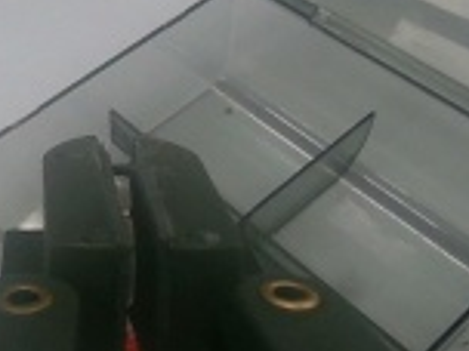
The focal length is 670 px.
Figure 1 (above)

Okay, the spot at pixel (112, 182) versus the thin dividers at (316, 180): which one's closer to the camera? The spot at pixel (112, 182)
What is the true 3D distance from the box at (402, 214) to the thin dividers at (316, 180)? About 31 mm
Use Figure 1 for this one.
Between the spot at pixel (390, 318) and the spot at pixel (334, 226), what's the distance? About 34 mm
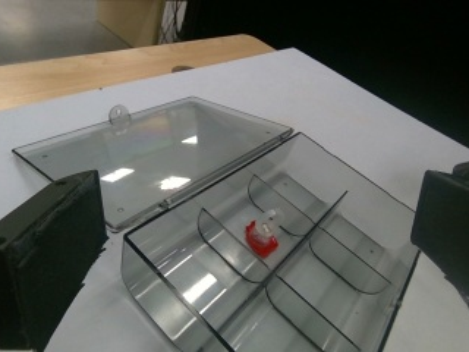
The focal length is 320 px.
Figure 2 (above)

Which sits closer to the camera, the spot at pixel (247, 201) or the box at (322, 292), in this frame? The box at (322, 292)
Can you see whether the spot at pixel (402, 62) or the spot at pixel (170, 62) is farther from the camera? The spot at pixel (402, 62)
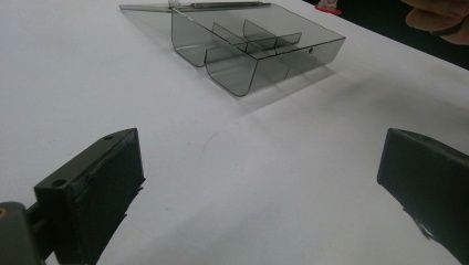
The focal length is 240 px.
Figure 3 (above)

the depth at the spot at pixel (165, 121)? About 186 mm
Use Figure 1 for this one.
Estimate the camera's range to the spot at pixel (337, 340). About 68 mm
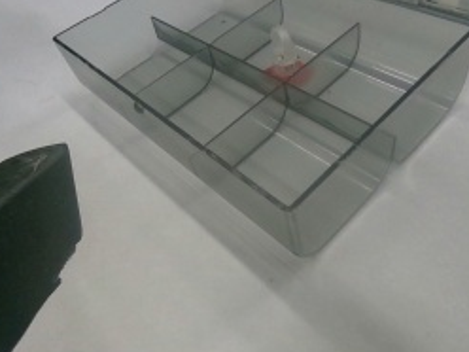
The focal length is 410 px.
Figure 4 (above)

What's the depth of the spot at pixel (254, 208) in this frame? About 153 mm
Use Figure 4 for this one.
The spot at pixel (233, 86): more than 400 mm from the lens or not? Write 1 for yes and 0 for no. 0
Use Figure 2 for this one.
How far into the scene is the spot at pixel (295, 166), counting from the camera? About 290 mm
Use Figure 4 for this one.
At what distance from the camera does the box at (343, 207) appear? About 158 mm
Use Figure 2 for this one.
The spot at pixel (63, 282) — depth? About 70 mm
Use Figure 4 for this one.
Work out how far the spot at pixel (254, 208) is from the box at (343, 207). About 35 mm
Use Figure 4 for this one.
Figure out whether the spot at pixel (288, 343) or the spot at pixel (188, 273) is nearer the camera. The spot at pixel (288, 343)
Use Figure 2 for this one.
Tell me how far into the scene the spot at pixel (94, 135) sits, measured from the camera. About 261 mm
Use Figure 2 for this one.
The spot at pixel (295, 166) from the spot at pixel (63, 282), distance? About 241 mm
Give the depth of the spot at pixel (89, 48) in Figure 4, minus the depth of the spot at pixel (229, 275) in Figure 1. 166 mm
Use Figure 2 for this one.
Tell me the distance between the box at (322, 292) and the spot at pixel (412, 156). About 277 mm
